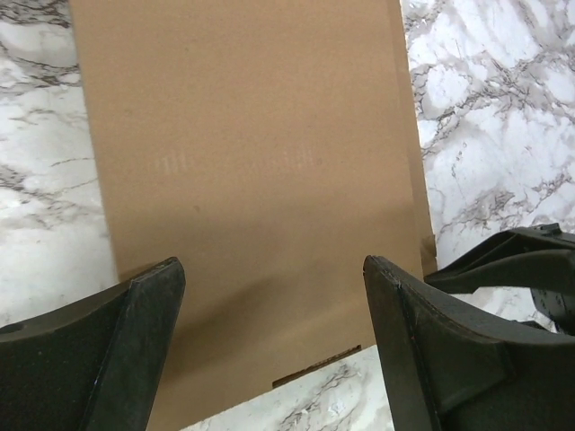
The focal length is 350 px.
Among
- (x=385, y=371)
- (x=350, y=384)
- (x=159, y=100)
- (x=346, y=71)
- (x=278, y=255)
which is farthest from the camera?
(x=350, y=384)

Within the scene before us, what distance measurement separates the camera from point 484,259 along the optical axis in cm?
23.6

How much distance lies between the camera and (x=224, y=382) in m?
0.166

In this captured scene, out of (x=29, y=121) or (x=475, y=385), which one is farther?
(x=29, y=121)

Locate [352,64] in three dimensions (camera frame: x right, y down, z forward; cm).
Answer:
(3.8, -9.5, 21.4)

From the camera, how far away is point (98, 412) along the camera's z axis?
8.3 cm

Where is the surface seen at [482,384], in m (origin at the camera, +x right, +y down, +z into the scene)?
(0.034, 0.029, 0.061)

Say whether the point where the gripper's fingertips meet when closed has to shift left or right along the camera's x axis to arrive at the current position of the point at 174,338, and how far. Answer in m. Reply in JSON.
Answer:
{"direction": "left", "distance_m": 0.043}

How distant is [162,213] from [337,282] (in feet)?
0.344

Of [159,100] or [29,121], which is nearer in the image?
[159,100]

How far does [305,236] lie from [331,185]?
3.5cm

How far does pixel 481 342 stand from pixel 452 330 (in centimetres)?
1.1

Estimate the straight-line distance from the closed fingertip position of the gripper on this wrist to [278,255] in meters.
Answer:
0.035

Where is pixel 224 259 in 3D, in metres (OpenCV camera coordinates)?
(-0.032, 0.019, 0.167)

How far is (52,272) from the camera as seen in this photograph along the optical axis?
0.614 ft

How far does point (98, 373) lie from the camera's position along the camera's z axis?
3.26 inches

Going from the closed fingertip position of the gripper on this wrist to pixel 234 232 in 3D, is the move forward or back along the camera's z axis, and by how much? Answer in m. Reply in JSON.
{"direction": "forward", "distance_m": 0.021}

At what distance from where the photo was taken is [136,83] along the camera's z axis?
0.149m

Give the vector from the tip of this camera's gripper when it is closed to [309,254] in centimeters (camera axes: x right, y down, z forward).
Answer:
(1.7, 0.0, 4.5)

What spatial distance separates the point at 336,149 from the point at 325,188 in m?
0.024

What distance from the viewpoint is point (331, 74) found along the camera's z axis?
0.206m

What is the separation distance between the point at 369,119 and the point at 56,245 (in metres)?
0.194

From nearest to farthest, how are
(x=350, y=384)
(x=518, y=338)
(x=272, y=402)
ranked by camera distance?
1. (x=518, y=338)
2. (x=272, y=402)
3. (x=350, y=384)

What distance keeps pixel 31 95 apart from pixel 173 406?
174 mm

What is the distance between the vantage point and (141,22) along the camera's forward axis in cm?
15.0

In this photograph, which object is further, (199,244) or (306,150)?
(306,150)

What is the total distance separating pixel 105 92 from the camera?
142 millimetres
